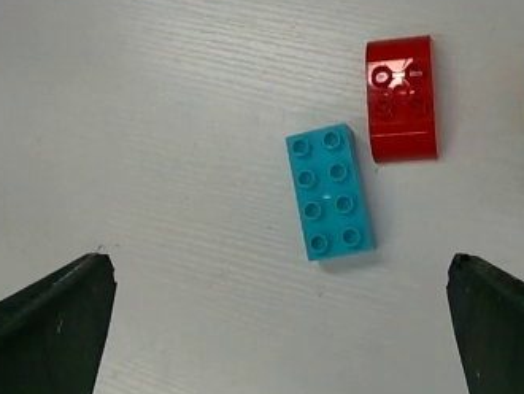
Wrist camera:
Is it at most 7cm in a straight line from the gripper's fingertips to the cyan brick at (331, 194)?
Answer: no
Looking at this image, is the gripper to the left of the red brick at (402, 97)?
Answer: yes
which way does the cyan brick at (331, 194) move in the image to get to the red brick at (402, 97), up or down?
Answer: up
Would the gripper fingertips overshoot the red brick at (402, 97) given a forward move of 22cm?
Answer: yes
